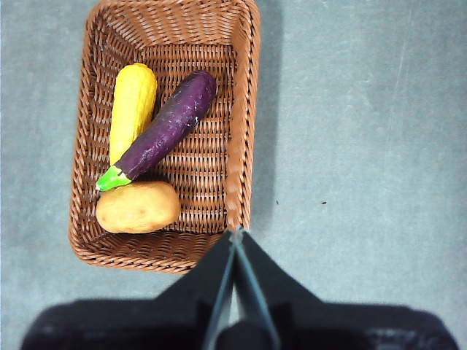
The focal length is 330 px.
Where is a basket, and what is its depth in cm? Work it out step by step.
Location: (241, 109)
Edge pixels: (77, 129), (253, 139)
Size in pixels = √((253 - 77)² + (139 - 129)²) = 176 px
True size ≈ 18.8 cm
Distance = focal length · true size / size in pixels = 330 · 18.8 / 176 = 35.2 cm
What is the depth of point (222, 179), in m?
0.38
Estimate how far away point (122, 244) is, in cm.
36.7
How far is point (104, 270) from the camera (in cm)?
41.0
